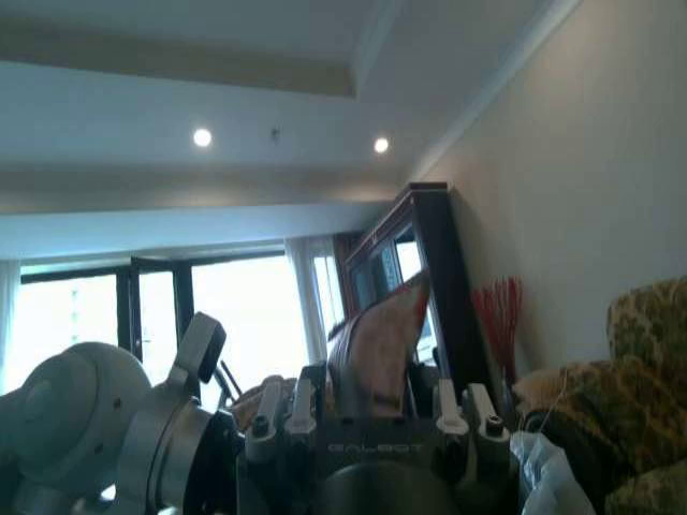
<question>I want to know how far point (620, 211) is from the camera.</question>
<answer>Close to 6.5ft.</answer>
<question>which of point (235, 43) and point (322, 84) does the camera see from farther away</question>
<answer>Farther: point (322, 84)</answer>
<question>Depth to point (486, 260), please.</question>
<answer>Its depth is about 9.5ft.</answer>
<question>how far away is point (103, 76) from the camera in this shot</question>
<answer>About 6.7ft from the camera.</answer>
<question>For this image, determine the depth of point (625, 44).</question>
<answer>That's 6.3ft.</answer>
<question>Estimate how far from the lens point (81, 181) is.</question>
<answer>Estimated at 9.0ft.</answer>
